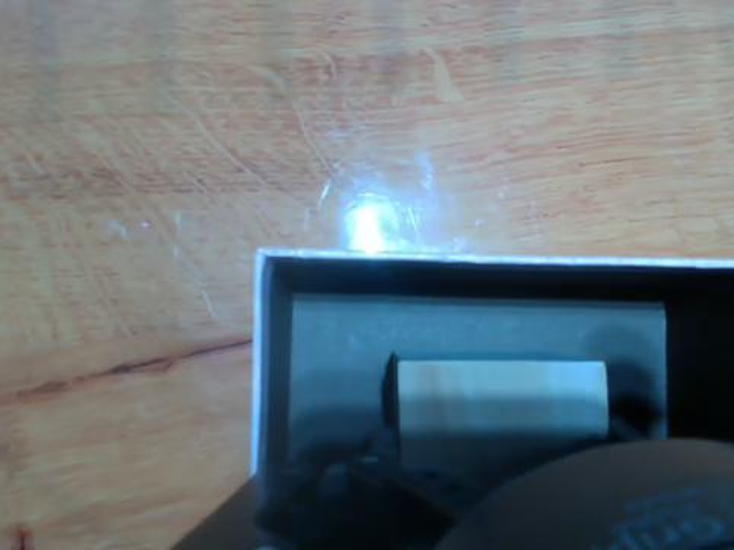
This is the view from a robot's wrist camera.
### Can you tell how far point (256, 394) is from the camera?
18.4 centimetres

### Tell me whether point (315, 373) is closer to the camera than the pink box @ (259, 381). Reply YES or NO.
NO

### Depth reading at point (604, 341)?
25.9 centimetres

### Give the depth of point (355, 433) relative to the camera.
25.5 centimetres

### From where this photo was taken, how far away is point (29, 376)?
26.1 centimetres

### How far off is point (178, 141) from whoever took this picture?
27.0 centimetres

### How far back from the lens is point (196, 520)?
25.8 centimetres

